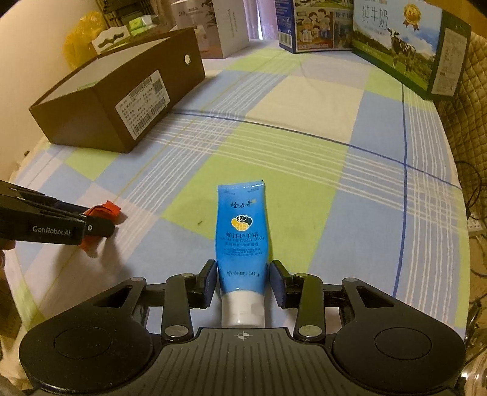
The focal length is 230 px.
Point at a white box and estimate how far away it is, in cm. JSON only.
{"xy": [218, 22], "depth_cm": 38.5}
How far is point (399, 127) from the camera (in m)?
0.25
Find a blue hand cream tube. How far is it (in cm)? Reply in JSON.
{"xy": [240, 238], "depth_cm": 14.7}
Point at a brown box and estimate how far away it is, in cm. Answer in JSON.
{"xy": [112, 99], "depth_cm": 22.8}
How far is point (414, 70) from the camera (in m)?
0.28
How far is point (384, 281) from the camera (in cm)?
14.6
